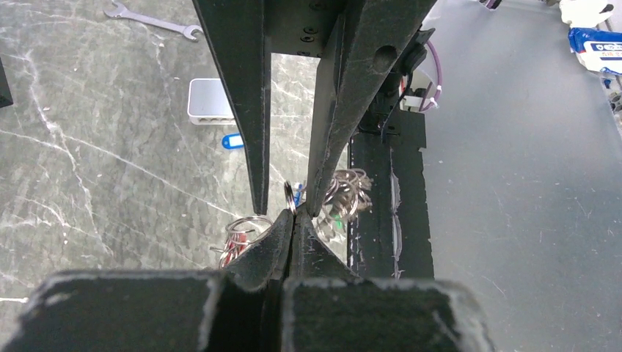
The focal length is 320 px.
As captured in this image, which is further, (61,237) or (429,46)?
(429,46)

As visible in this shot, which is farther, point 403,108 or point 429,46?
point 429,46

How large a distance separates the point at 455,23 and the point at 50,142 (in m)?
0.729

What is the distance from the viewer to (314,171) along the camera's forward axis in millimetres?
142

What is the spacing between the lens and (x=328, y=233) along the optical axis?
43.7cm

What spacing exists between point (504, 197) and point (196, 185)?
18.30 inches

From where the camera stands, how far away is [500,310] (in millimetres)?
425

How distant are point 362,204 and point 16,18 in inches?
24.79

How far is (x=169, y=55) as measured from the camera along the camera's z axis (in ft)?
1.705

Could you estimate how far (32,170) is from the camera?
1.388 feet

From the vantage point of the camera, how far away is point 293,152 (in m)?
0.480

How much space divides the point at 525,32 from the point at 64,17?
0.862 m

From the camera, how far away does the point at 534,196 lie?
0.499 metres

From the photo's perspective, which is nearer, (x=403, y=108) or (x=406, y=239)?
(x=406, y=239)

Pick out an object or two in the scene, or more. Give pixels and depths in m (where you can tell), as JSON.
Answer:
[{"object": "keyring", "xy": [290, 196]}, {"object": "wrench", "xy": [154, 22], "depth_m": 0.539}, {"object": "red-headed key", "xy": [237, 240], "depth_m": 0.417}]

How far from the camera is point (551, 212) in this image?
492 mm

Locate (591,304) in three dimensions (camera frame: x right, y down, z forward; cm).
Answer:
(39.9, 18.0, 44.4)

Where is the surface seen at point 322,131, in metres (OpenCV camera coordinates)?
(0.005, -0.019, 0.128)
